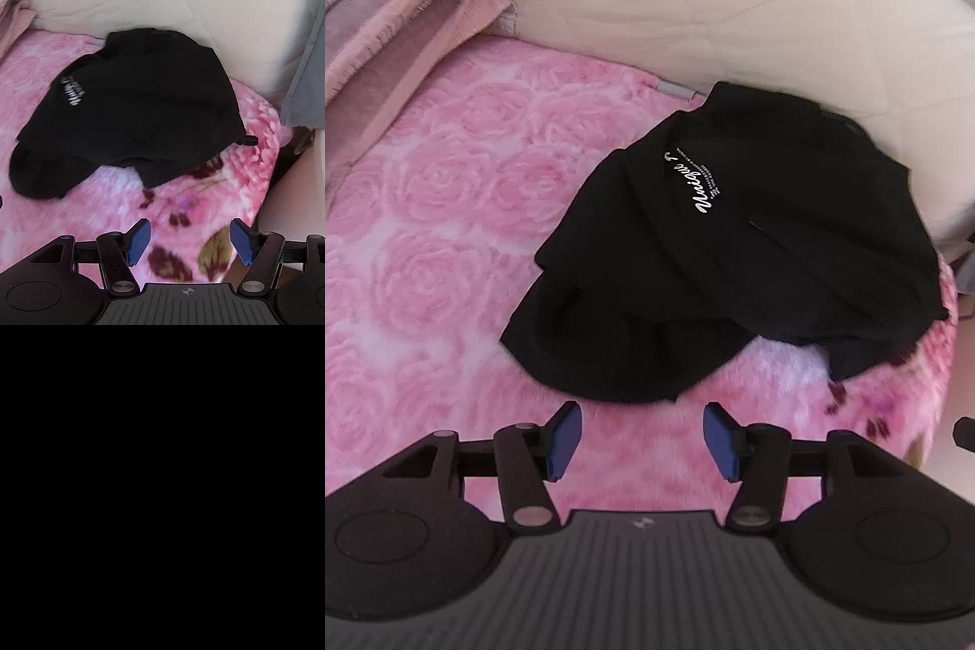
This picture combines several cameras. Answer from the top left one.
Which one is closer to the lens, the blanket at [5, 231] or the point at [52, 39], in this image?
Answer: the blanket at [5, 231]
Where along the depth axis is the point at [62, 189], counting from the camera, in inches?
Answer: about 12.4 in
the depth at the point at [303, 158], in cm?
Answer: about 39.7 cm
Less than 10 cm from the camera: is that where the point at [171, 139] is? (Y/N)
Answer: N
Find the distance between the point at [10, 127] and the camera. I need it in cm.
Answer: about 40.5 cm
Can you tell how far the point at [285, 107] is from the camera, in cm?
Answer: about 31.5 cm
